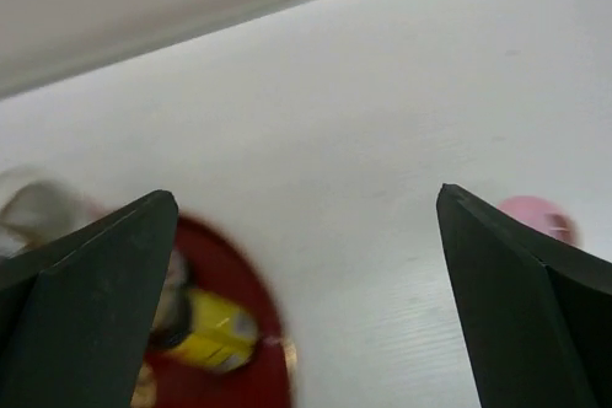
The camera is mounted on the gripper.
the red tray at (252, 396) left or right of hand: Left
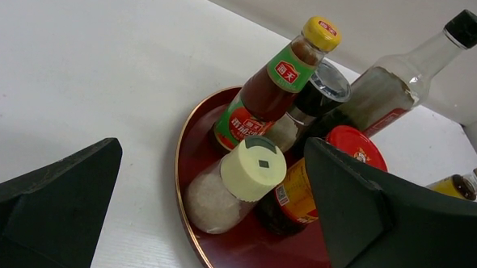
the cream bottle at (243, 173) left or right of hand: Right
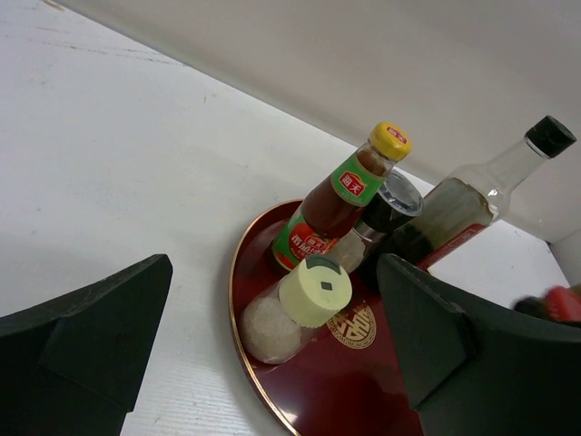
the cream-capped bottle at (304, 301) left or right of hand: Right
